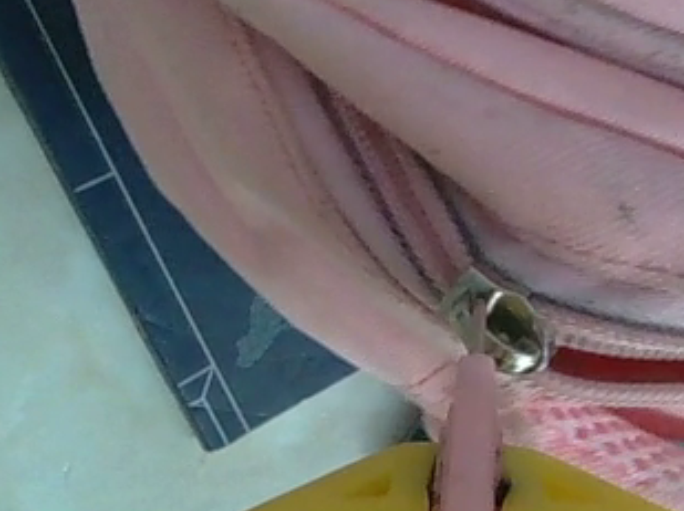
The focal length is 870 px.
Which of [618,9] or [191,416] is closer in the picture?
[618,9]

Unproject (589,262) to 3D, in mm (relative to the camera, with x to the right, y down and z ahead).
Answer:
(30, 1, 102)

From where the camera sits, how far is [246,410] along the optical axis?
8.52 inches

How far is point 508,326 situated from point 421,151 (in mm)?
23

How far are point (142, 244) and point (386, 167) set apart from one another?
10.7 centimetres

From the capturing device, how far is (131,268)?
0.203 meters

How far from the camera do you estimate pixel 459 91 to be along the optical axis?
0.102 meters

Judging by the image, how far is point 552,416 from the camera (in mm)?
131

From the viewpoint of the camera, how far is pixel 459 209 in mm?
106

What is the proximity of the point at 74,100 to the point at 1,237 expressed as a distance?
3.3 cm

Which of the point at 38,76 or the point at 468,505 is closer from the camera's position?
the point at 468,505

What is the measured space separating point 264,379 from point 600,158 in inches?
5.15

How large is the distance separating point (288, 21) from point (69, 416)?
0.133 m

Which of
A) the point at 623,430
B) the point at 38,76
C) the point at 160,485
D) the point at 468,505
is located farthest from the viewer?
the point at 160,485

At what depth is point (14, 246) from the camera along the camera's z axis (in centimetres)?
19.9

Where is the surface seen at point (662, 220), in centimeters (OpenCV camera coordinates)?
(3.9, -0.4, 10.1)

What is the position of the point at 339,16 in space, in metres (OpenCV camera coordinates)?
(0.000, -0.028, 0.103)

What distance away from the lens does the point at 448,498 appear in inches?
3.03

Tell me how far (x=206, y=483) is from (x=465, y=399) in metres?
0.148

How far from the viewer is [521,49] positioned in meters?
0.103

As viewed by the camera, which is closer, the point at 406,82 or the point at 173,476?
the point at 406,82

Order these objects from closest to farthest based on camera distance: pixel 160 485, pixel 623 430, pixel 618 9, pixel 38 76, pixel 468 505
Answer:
1. pixel 468 505
2. pixel 618 9
3. pixel 623 430
4. pixel 38 76
5. pixel 160 485

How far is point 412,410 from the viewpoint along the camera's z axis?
0.238 metres
